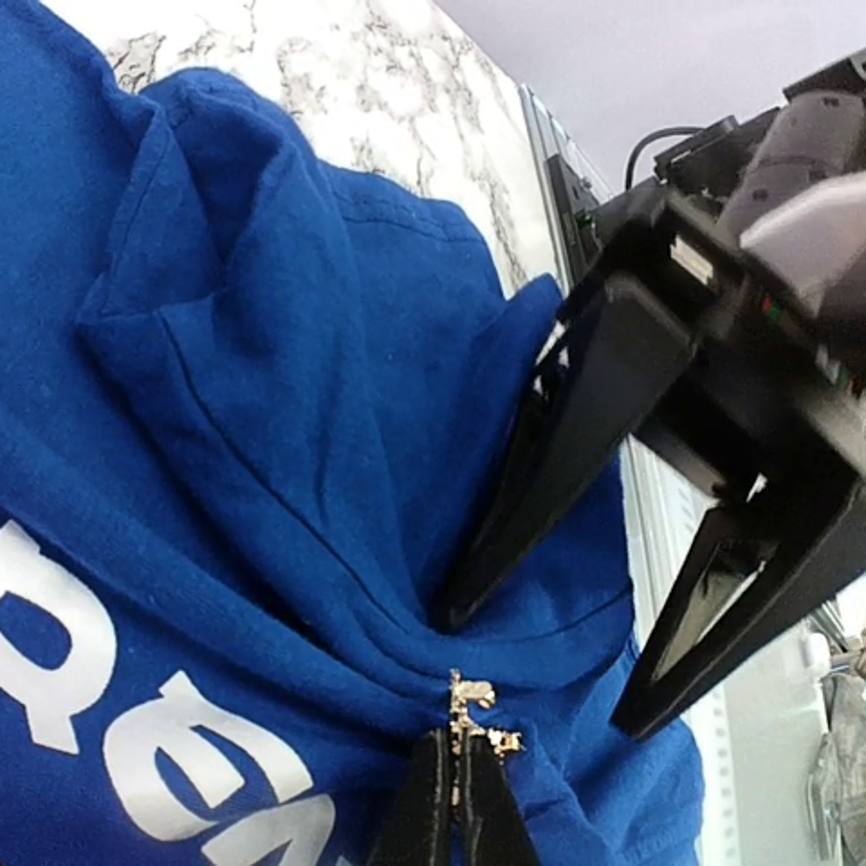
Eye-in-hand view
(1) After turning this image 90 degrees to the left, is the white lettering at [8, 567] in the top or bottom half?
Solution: Bottom
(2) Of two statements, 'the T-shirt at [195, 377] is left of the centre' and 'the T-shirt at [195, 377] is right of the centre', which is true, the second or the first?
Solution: The first
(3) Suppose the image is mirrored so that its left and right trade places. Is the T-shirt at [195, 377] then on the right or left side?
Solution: Right
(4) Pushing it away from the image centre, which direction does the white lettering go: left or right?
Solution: Left
